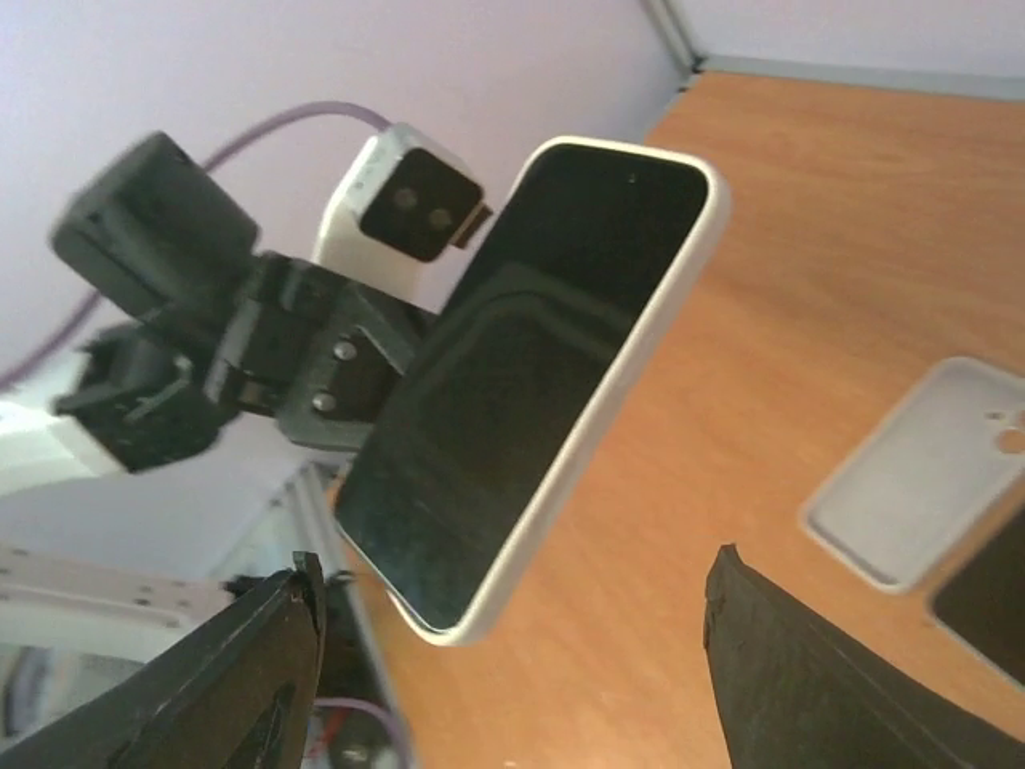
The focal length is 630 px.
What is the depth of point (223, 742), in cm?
6.6
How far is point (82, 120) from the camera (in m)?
0.570
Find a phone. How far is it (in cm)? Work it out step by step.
Pixel: (471, 460)
Edges: (393, 596), (653, 149)
Size in pixels = √((653 - 393)² + (596 - 149)²) = 517 px
Physical size ≈ 14.7 cm
Distance from the camera = focal length × physical size / size in pixels = 630 × 14.7 / 517 = 17.9 cm
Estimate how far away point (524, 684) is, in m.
0.485
